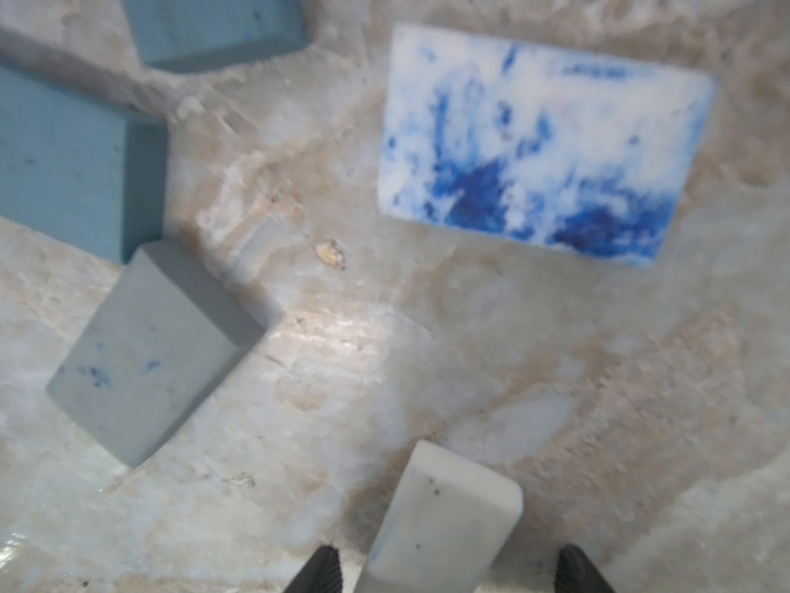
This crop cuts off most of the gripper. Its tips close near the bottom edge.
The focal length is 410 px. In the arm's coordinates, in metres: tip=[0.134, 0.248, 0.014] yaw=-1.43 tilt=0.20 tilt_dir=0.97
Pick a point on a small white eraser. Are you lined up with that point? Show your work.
Small white eraser: at (436, 528)
Going straight down, the gripper lands at: (453, 570)
Offset right in the picture ≈ -0.003 m
Offset up in the picture ≈ 0.016 m
Picture right, in the arm's axes = (cos(yaw), sin(yaw)) = (cos(-1.43), sin(-1.43)) = (0.140, -0.990)
Picture up, in the arm's axes = (-sin(yaw), cos(yaw)) = (0.990, 0.140)
Move = offset right × picture right + offset up × picture up = -0.003 × (0.140, -0.990) + 0.016 × (0.990, 0.140) = (0.015, 0.005) m
Goal = tip + move = (0.134, 0.248) + (0.015, 0.005) = (0.149, 0.253) m
Length of the move = √(0.015² + 0.005²) = 0.016 m
Lined up (within 0.02 m)? 0.016 < 0.02, so yes
